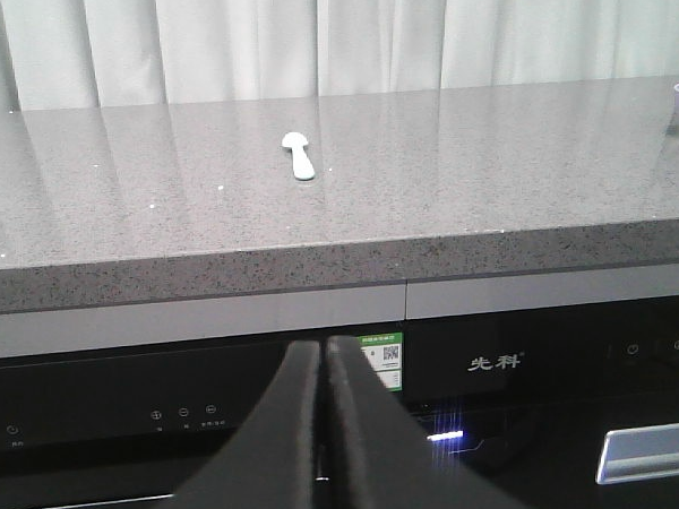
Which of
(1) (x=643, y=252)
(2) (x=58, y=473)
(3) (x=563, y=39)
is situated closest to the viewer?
(1) (x=643, y=252)

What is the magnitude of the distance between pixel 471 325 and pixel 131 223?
0.321 m

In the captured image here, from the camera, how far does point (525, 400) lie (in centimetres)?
57.1

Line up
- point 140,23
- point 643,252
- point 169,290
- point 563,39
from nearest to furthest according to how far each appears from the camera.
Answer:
point 169,290 → point 643,252 → point 140,23 → point 563,39

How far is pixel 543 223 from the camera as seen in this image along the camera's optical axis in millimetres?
477

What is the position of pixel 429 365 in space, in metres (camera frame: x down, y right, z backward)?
(0.104, 0.084, -0.535)

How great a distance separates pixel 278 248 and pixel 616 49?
930 millimetres

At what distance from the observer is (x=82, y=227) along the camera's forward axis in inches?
19.41

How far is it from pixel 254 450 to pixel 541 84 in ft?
3.598

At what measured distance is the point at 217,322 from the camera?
0.483 metres

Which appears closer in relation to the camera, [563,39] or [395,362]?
[395,362]

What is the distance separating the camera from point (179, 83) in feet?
3.244

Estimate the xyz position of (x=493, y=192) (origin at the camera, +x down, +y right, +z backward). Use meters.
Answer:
(-0.059, 0.147, -0.543)

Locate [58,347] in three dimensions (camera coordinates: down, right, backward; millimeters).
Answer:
(79, -237, -471)

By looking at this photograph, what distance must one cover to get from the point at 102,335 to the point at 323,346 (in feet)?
1.353

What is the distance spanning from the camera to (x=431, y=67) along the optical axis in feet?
3.407

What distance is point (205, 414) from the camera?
0.524 meters

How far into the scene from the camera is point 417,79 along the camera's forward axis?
1.041 meters

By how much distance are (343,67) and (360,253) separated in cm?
65.0

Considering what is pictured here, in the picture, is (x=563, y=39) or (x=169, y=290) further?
(x=563, y=39)

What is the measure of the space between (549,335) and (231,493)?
0.517 m

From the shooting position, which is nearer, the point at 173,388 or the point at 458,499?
the point at 458,499

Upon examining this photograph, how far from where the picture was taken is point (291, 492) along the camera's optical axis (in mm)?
66
